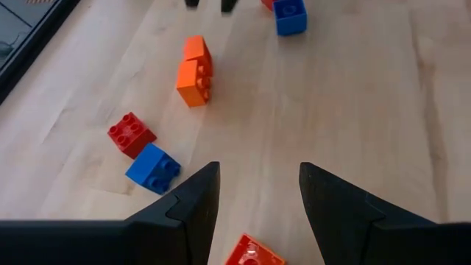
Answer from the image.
Input: Dragging a cursor across the photo from the right edge to the left edge, which would it pass first, the small orange block seen at (251,253) or the red block seen at (131,135)?
Output: The small orange block.
Input: With focus locked on the small orange block seen at (251,253), does the red block seen at (131,135) sit in front of the focus or behind the focus?
Output: Behind the focus.
Input: From the viewpoint of someone facing the lens, which side is the small blue block seen at (154,168) on when compared to the small orange block seen at (251,253), right or left?
Output: Right.
Input: Which of the small blue block seen at (154,168) or the small orange block seen at (251,253) leaves more empty space between itself and the bottom of the image?
Output: The small blue block.
Input: If I add a logo on one half, which half keeps it off the red block seen at (131,135), right or left?
Output: Right.
Input: Pulled directly away from the camera, would the small orange block seen at (251,253) lead the way ahead of the red block seen at (131,135)?
Output: No.
